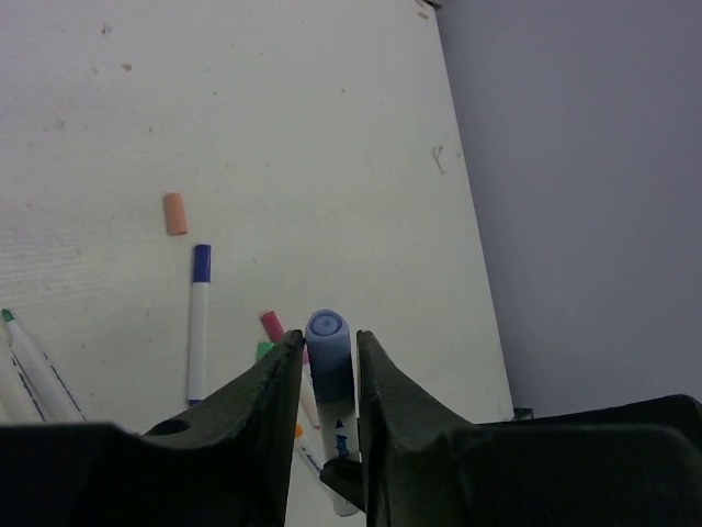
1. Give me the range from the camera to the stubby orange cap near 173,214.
31.7 cm
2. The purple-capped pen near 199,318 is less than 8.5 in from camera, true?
No
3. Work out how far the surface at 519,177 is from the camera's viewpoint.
71.7 cm
